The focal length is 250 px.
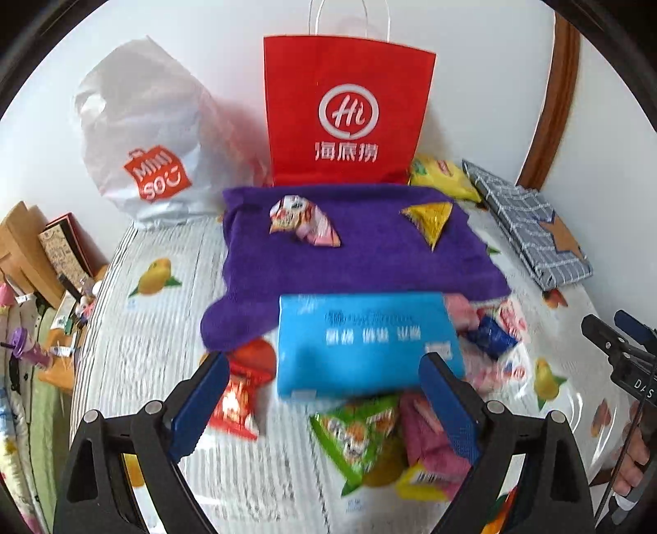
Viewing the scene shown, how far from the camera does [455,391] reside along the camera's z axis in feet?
0.25

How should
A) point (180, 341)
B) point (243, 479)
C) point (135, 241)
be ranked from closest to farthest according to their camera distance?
1. point (243, 479)
2. point (180, 341)
3. point (135, 241)

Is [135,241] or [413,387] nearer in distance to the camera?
[413,387]

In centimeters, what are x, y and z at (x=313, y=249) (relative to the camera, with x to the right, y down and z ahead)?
(-1.4, -4.6, 32.6)

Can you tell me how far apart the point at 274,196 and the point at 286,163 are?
0.06m

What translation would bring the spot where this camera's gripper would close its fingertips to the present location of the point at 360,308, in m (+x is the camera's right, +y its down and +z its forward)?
(0.030, -0.016, 0.079)

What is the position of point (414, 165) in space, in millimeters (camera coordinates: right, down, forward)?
(166, -223, 411)

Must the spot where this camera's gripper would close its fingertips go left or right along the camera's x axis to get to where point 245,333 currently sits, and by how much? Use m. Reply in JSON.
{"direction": "left", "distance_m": 0.079}

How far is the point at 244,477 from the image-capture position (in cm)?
16.5

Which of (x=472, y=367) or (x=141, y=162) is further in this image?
(x=141, y=162)

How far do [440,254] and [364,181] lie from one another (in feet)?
0.55

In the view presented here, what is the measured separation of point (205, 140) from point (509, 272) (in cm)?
48.5

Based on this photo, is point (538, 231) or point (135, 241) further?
point (538, 231)

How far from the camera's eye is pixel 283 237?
33.3 cm

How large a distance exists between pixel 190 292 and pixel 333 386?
0.21 meters

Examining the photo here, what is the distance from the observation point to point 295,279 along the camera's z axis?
11.51 inches

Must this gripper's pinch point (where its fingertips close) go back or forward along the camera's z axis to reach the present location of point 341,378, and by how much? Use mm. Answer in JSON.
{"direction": "forward", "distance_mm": 45}

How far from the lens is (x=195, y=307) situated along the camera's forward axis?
10.62 inches

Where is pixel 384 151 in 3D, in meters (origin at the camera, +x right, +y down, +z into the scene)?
(0.093, -0.206, 0.341)

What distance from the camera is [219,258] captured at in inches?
12.46

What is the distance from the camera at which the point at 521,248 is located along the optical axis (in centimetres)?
33.8

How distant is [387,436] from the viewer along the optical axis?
160 millimetres

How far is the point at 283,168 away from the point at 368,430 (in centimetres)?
35.8

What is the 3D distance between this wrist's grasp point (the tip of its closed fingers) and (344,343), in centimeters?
6.2

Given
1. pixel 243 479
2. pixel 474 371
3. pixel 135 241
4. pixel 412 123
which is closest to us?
pixel 243 479

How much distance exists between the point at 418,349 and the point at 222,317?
17.9cm

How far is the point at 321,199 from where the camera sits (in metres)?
0.38
